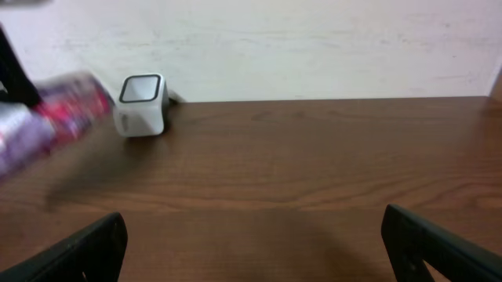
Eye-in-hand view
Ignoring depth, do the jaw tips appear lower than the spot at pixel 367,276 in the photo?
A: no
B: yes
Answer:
A
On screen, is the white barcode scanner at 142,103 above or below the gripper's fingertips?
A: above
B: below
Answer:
A
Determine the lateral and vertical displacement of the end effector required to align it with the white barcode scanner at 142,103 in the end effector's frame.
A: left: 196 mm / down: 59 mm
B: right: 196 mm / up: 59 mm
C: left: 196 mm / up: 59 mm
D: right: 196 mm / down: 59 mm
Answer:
A
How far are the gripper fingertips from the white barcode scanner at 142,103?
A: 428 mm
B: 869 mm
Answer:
A
